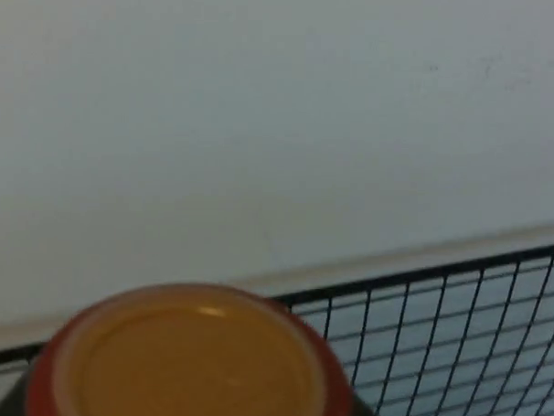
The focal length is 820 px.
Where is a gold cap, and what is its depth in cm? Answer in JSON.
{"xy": [188, 386], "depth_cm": 8.5}
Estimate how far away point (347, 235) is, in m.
0.32
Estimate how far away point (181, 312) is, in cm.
9.5
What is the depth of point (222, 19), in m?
0.24
